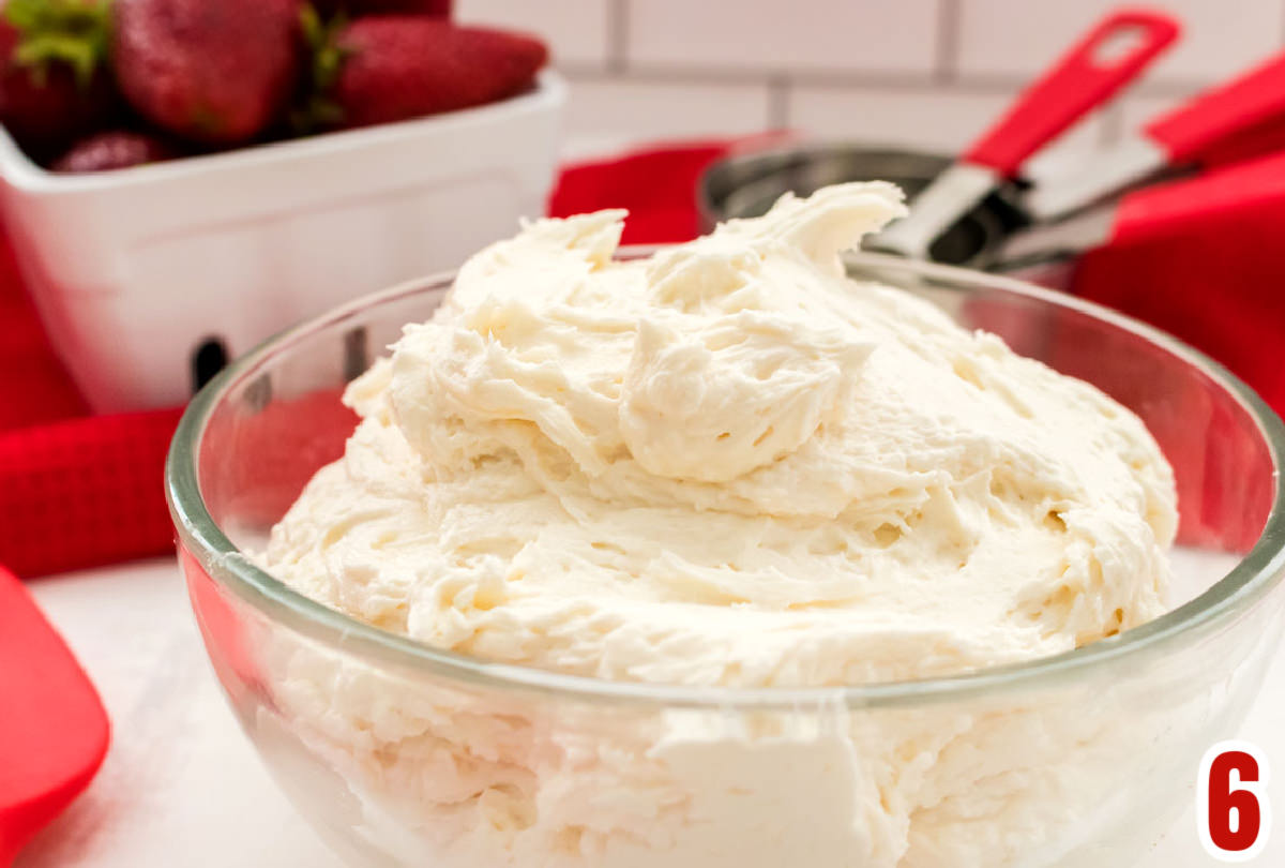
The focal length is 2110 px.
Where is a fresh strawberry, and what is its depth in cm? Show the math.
Location: (416, 66)
Endpoints: (315, 77), (546, 57)
Apparent size = √((546 − 315)² + (77 − 57)²) = 232 px
True size ≈ 5.2 cm
Depth = focal length × true size ÷ apparent size = 2110 × 5.2 ÷ 232 = 47.3 cm
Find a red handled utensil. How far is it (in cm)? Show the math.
Location: (1033, 122)
Endpoints: (887, 251), (1164, 14)
Apparent size = √((1164 − 887)² + (251 − 14)²) = 365 px
True size ≈ 9.0 cm
Depth = focal length × true size ÷ apparent size = 2110 × 9.0 ÷ 365 = 52.0 cm
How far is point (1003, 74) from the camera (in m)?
0.651
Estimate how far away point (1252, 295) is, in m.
0.468
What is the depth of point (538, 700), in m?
0.295
